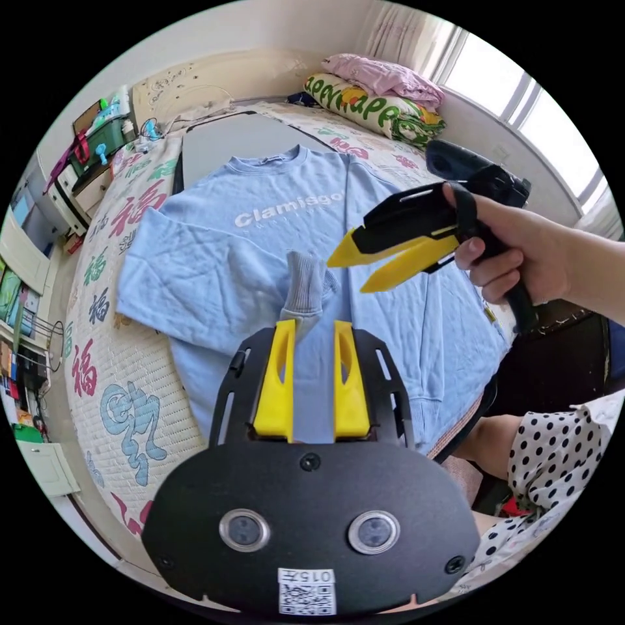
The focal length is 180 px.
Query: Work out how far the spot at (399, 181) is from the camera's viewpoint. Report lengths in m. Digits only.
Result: 0.565
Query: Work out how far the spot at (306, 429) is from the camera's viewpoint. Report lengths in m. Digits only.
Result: 0.272
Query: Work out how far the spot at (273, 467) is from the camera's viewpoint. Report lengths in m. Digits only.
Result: 0.044
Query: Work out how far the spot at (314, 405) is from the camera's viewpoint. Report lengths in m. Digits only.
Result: 0.286
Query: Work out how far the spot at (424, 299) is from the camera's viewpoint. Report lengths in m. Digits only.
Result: 0.371
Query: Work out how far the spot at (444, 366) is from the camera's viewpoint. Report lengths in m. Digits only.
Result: 0.324
